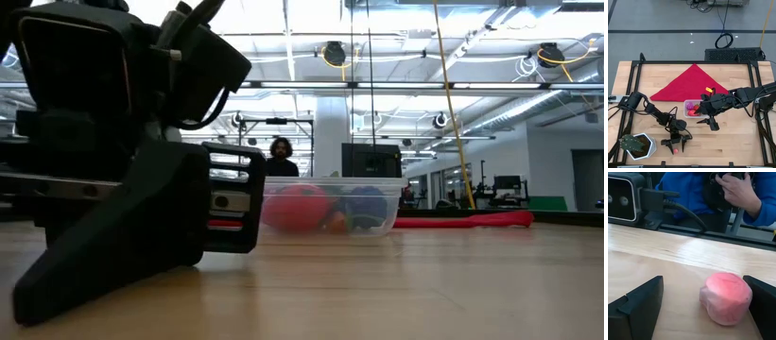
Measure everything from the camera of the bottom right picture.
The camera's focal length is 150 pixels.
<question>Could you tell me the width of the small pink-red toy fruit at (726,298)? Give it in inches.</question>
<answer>Approximately 1.1 inches.</answer>
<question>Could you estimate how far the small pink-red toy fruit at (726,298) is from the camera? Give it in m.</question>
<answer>Around 0.079 metres.</answer>
